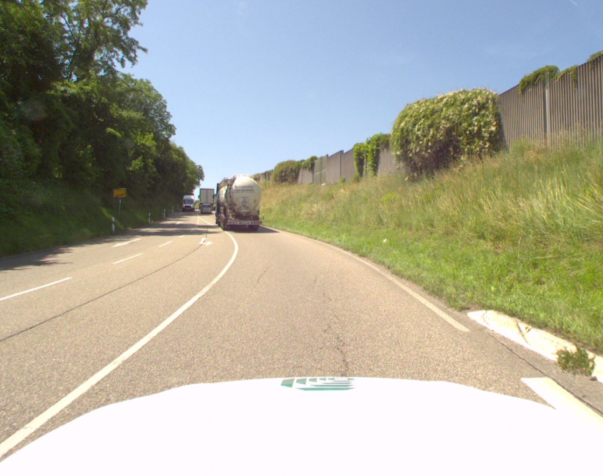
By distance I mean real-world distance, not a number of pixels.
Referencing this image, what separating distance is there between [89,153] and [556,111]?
29.2 m

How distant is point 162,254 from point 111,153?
2517 centimetres

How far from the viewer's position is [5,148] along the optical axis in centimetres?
2217

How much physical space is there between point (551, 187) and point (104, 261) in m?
12.7

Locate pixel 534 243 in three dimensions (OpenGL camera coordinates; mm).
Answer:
(5021, -101, -9628)

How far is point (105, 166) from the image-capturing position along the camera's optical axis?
37581 millimetres

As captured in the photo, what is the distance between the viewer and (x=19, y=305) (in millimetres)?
7329

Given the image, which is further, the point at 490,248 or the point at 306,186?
the point at 306,186

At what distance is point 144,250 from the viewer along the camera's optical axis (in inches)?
681

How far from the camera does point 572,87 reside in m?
15.3

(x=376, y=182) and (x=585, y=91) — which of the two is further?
(x=376, y=182)

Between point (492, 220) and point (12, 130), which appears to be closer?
point (492, 220)

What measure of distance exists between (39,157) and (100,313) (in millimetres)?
26976

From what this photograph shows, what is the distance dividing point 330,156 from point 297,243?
1206 inches

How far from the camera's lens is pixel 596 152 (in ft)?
37.7

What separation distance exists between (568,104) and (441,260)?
875cm

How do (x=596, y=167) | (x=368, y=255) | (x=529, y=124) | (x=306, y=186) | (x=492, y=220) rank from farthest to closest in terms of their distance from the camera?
(x=306, y=186) → (x=529, y=124) → (x=368, y=255) → (x=492, y=220) → (x=596, y=167)

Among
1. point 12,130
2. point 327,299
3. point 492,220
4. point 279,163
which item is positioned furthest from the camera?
point 279,163

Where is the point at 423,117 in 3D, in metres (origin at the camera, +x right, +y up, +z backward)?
(6.11, 5.97, -22.10)

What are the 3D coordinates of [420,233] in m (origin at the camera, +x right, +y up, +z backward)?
(4.28, 0.19, -16.04)

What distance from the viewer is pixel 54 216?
961 inches

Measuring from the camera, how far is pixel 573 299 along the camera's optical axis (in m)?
5.79

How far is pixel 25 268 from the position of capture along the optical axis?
39.6 feet
